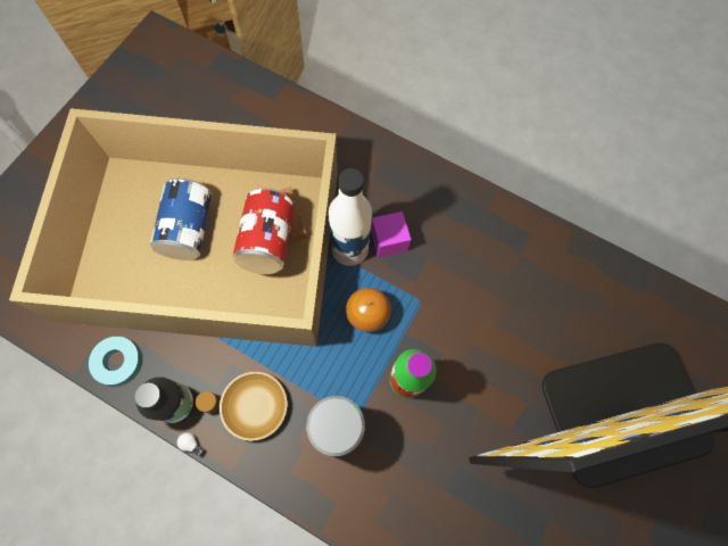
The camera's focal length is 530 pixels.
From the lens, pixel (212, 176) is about 899 mm away.
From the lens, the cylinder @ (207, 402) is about 753 mm away.
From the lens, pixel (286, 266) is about 852 mm away.
